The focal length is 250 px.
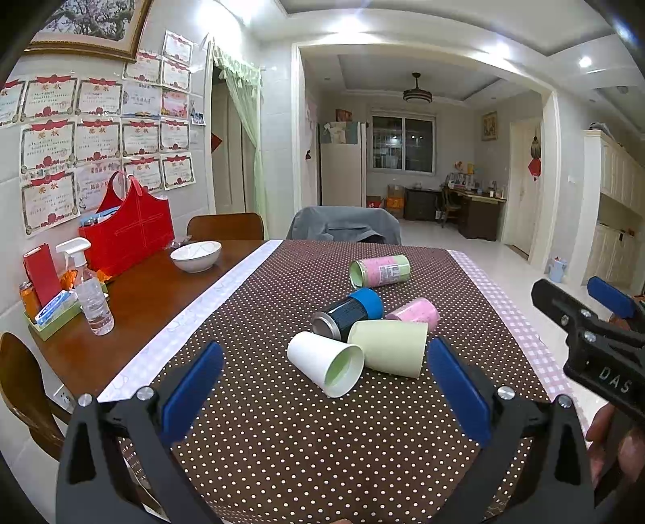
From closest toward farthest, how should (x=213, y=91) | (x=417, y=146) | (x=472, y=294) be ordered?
1. (x=472, y=294)
2. (x=213, y=91)
3. (x=417, y=146)

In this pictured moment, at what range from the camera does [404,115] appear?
4.243 metres

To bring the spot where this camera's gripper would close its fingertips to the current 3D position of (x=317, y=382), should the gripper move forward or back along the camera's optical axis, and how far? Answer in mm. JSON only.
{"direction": "forward", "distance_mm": 151}

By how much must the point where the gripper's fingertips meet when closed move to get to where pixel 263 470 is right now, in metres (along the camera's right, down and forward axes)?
(-0.063, 0.174, 0.060)

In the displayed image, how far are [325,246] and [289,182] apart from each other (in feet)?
5.903

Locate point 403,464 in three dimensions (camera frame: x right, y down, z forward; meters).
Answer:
(0.084, 0.207, 0.194)

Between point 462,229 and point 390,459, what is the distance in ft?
14.342

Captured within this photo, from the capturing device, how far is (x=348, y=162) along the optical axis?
12.120ft

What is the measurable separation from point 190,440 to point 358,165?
13.160 feet

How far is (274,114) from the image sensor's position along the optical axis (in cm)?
214.2

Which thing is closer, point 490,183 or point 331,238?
point 331,238

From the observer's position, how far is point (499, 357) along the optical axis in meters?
0.324

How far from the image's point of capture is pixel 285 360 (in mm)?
358

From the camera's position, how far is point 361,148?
11.723 ft

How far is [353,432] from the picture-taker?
0.242 meters

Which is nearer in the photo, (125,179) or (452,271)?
(452,271)

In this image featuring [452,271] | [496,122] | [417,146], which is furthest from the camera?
[417,146]

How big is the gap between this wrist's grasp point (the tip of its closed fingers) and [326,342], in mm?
183

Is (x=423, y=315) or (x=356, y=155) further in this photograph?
(x=356, y=155)

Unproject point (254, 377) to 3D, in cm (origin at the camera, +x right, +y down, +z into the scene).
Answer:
(-9.9, 15.3, 32.3)

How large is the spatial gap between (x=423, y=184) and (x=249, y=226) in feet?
15.411

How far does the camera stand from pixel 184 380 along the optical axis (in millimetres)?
76

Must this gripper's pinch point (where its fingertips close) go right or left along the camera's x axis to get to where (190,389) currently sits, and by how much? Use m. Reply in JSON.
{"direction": "left", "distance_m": 0.051}

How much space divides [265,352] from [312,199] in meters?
3.078

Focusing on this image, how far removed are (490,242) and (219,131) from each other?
4179 millimetres

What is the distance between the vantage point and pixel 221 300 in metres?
0.524

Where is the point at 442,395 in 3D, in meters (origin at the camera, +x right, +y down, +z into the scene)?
(0.161, 0.170, 0.278)
